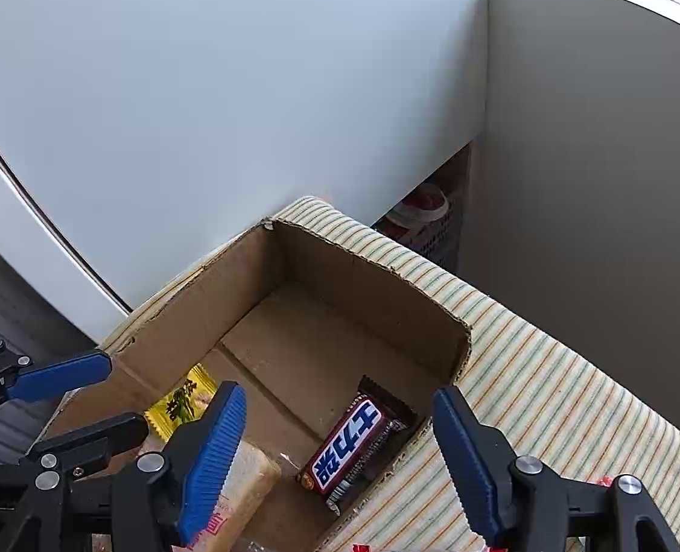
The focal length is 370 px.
depth of the striped cloth at pixel <575, 371>
Answer: Estimated at 8.3 in.
Can you tell me which is farther away, point <521, 329> or the bar at pixel <355, 443>?
Answer: It would be point <521, 329>.
Looking at this photo, what's the depth of point <635, 347>?
Answer: Point <635, 347> sits about 23.7 in away.
Give the 3D distance separating point <310, 329> and the striped cloth at pixel <575, 371>.
Answer: About 7.5 in.
From the camera, how far is point <17, 347>?
Answer: Its depth is about 12.5 in.
Which is nearer in depth, point <304, 86> or point <262, 21>?
Answer: Point <262, 21> is in front.
